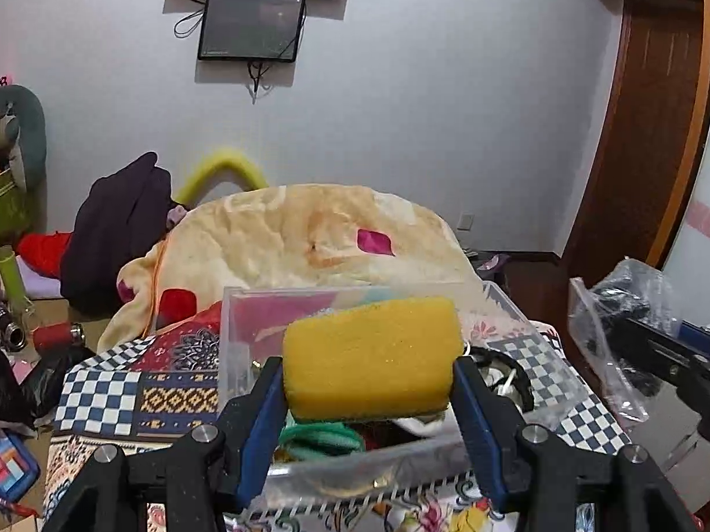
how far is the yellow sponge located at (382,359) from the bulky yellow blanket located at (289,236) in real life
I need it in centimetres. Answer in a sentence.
The yellow sponge located at (382,359) lies at a distance from the bulky yellow blanket located at (289,236) of about 68.2 cm.
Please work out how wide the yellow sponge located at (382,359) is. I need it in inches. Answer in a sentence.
A grasp on the yellow sponge located at (382,359) requires a jaw opening of about 1.5 in.
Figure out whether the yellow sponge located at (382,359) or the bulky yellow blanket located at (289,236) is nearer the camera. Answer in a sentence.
Out of the bulky yellow blanket located at (289,236) and the yellow sponge located at (382,359), closest to the camera is the yellow sponge.
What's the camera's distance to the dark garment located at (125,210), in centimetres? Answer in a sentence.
From the lens, the dark garment located at (125,210) is about 66.4 cm away.
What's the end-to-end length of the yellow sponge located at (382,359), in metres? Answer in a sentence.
At full length, the yellow sponge located at (382,359) measures close to 0.056 m.
